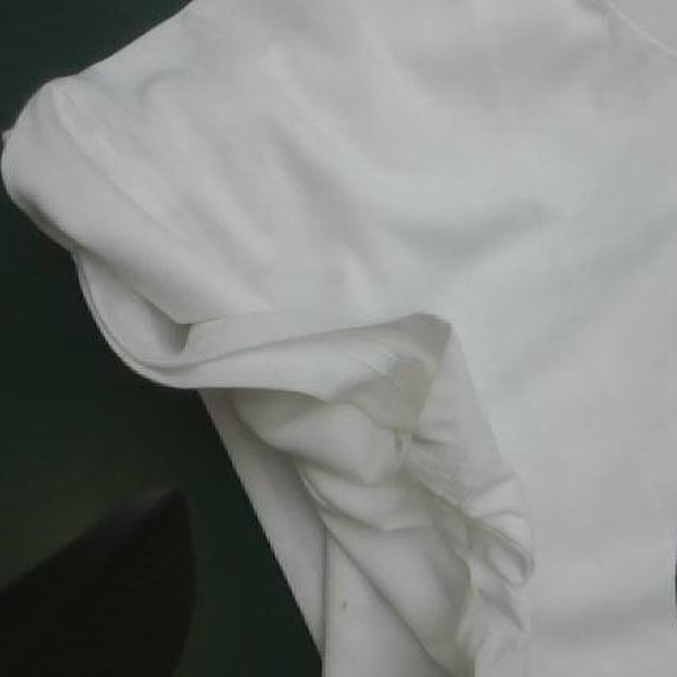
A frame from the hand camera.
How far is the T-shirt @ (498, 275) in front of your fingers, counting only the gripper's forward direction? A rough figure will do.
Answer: around 0.16 m
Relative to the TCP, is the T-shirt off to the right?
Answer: yep
